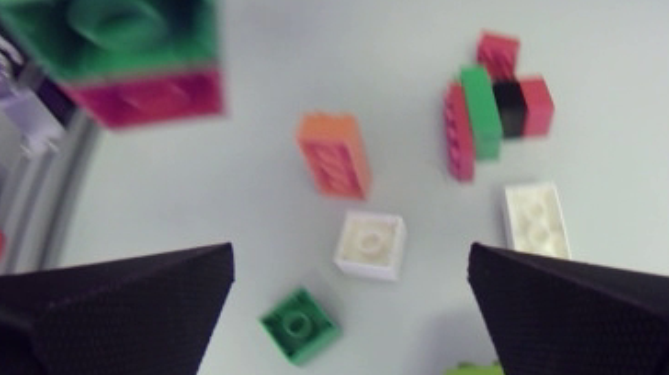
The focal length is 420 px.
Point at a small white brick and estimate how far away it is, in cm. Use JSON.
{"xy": [370, 245], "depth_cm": 23.0}
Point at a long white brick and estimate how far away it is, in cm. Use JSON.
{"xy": [539, 215], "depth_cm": 21.9}
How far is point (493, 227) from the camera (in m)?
0.242
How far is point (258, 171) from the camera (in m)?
0.303
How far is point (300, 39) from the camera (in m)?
0.400
